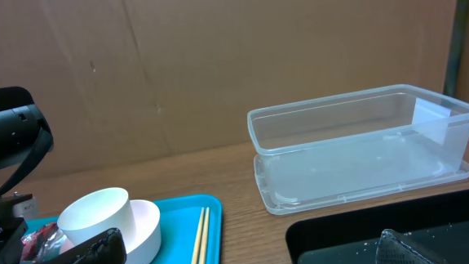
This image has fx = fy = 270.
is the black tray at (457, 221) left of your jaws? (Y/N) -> N.
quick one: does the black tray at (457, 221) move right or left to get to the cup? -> Left.
